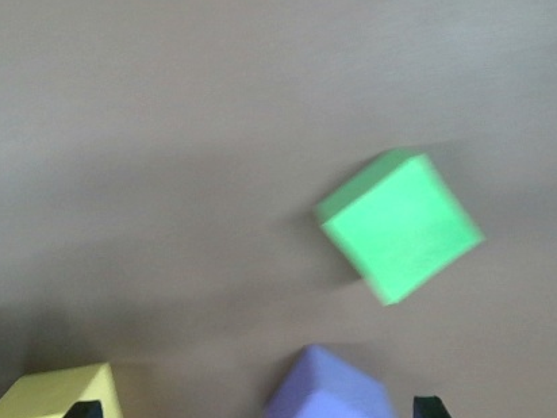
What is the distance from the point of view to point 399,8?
0.318 metres

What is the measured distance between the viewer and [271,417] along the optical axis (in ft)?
1.131

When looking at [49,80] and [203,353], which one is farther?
[203,353]

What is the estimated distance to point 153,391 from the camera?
0.362 meters

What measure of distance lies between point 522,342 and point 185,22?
30.8 centimetres

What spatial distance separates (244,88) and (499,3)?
0.165m

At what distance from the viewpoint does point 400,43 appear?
1.055 feet

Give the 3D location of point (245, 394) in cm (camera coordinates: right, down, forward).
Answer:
(-2.3, 12.9, 36.3)

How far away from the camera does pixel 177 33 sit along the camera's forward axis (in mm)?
321

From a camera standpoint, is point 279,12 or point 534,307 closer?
point 279,12

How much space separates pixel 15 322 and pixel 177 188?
14.4 centimetres

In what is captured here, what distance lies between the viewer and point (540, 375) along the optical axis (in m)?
0.361

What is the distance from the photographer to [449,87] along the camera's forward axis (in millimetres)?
326

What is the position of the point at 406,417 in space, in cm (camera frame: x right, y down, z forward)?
(9.1, 14.9, 36.7)

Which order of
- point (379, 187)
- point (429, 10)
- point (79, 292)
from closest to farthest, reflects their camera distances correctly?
point (379, 187) < point (429, 10) < point (79, 292)

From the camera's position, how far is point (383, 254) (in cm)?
28.4

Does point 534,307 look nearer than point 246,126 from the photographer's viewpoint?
No

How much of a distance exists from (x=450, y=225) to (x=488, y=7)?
5.60 inches

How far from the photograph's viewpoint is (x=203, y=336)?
0.355m

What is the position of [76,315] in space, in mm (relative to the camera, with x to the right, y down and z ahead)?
(-135, 72, 352)

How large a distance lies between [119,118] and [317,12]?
13.8 centimetres

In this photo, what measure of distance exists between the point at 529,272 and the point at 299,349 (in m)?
0.165

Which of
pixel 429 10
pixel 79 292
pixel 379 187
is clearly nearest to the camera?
pixel 379 187
